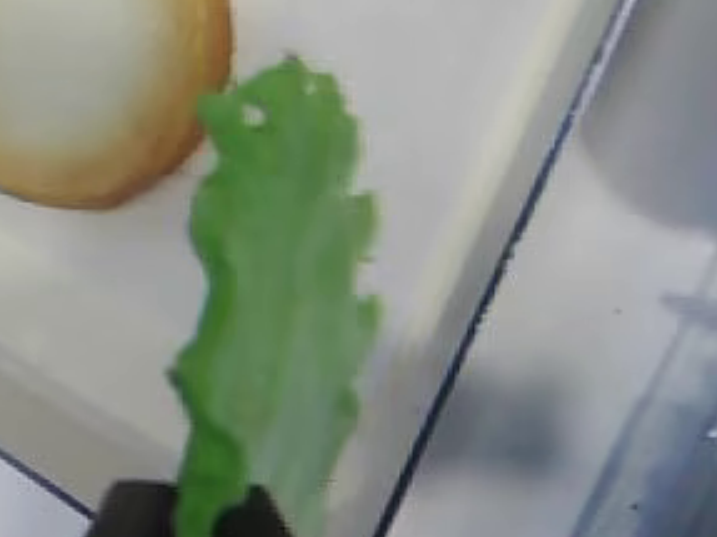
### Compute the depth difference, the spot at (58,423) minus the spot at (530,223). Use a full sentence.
How much farther the spot at (58,423) is than the spot at (530,223) from the camera: 5 centimeters.

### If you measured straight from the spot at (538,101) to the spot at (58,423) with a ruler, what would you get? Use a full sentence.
The real-world distance between the spot at (538,101) and the spot at (58,423) is approximately 16 centimeters.

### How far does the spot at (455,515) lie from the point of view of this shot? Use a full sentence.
In this image, the depth of the spot at (455,515) is roughly 31 centimeters.

